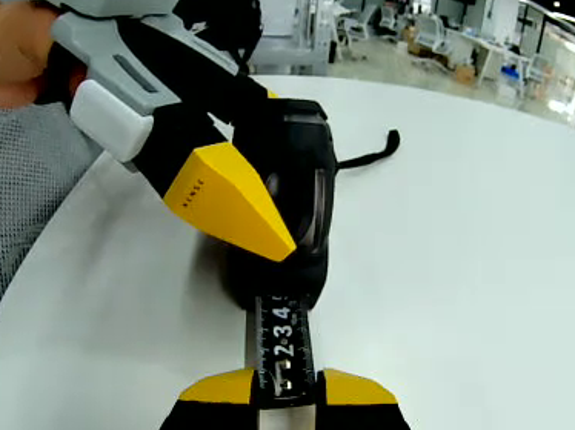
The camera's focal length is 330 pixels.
camera-to-point (543,315) distance ... 15.0 cm
camera-to-point (88,410) distance ... 10.1 cm
camera-to-point (83,119) distance ... 9.9 cm
camera-to-point (548,122) distance ... 50.0 cm
